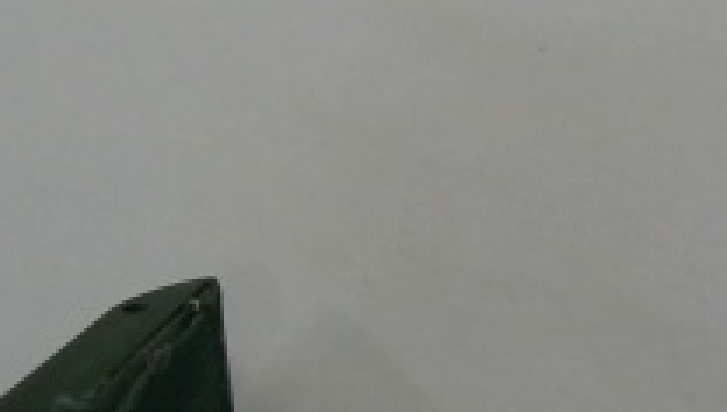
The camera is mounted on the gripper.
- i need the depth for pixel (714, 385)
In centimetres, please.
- It's about 9.7 cm away.
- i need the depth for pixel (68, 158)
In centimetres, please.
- It's about 13.3 cm away.
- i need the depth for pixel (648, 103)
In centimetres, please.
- It's about 12.3 cm away.
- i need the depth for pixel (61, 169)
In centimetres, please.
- It's about 13.2 cm away.
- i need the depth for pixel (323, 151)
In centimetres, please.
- It's about 12.7 cm away.
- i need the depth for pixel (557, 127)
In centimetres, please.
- It's about 12.3 cm away.
